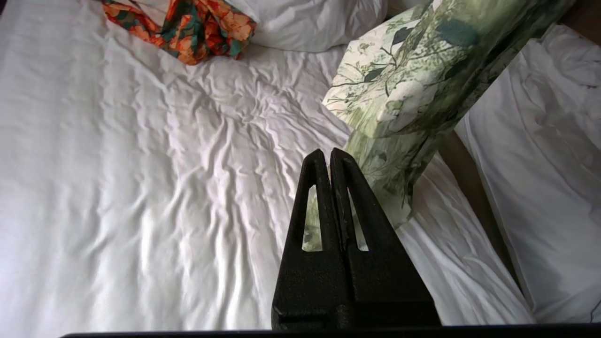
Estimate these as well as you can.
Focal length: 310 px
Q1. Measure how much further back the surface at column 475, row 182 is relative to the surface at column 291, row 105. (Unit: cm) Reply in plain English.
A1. Something like 51.7 cm.

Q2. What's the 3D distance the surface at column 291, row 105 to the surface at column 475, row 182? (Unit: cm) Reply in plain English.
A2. Just about 100.8 cm.

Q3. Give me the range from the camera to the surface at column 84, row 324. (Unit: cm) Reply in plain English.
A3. Approximately 43.9 cm.

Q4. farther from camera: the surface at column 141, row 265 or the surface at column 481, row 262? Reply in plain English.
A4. Probably the surface at column 481, row 262.

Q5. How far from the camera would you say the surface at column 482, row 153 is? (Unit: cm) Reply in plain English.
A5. That's 132.6 cm.

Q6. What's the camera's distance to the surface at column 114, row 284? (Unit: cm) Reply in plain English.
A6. I'd say 48.0 cm.

